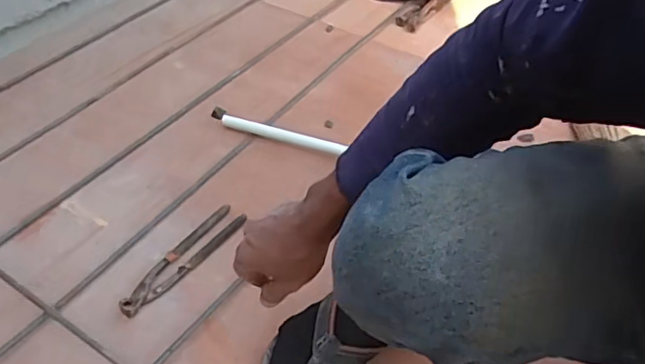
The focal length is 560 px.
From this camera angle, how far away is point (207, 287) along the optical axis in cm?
79.4

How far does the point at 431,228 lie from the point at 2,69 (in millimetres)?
1195

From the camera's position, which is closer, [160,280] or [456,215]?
[456,215]

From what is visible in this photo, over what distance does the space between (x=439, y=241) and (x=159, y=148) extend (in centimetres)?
78.9

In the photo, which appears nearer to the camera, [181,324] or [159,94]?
[181,324]

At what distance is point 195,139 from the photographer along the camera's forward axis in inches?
39.64

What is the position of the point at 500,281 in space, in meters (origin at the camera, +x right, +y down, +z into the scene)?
(0.082, 0.045, 0.255)

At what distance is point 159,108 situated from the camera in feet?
3.646

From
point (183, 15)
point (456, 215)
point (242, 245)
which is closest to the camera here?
point (456, 215)

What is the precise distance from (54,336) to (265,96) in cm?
58.3

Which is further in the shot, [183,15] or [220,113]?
[183,15]

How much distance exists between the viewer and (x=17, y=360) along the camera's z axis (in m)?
0.691

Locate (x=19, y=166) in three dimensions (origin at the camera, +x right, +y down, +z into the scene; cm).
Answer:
(-52.7, -2.6, 96.9)

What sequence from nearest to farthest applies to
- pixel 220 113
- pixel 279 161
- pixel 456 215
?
pixel 456 215, pixel 279 161, pixel 220 113

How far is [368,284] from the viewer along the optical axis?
29.8 centimetres

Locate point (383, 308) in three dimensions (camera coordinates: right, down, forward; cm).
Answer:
(3.2, 6.7, 29.3)

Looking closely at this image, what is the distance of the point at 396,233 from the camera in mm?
280

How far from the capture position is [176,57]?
3.673 ft

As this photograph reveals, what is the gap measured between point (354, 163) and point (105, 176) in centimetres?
57.8

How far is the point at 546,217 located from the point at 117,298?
2.129ft

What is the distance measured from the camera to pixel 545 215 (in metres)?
0.267

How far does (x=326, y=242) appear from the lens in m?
0.522

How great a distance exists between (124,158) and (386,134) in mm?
618
